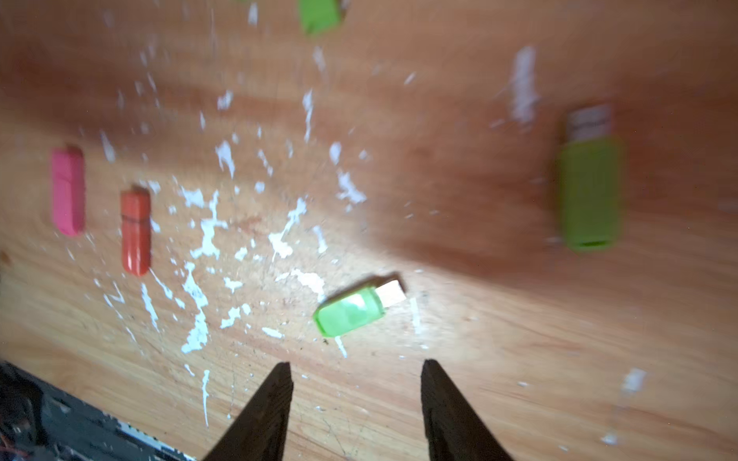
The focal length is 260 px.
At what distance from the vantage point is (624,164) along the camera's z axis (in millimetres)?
119

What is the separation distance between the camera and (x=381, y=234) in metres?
0.15

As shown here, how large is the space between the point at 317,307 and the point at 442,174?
10.4 cm

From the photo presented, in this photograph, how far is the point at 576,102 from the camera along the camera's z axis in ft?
0.39

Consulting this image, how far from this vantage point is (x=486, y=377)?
0.15 metres

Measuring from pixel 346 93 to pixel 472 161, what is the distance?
0.07 meters

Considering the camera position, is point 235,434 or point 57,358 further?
point 57,358

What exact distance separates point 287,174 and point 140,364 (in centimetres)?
20.5

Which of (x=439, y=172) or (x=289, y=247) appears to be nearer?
(x=439, y=172)

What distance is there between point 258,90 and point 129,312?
0.20 metres

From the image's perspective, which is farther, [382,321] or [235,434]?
[382,321]

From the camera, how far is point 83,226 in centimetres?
19.7

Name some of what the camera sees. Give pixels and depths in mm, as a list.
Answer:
- uncapped green usb drive (350, 312): 154 mm

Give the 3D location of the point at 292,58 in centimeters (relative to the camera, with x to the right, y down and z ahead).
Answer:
(-4.1, -8.6, 13.9)

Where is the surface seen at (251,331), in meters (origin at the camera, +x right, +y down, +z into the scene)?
(-0.082, 0.065, 0.180)

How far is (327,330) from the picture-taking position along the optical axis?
0.16m

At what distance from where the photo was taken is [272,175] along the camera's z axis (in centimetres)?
15.4

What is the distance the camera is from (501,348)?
0.15m
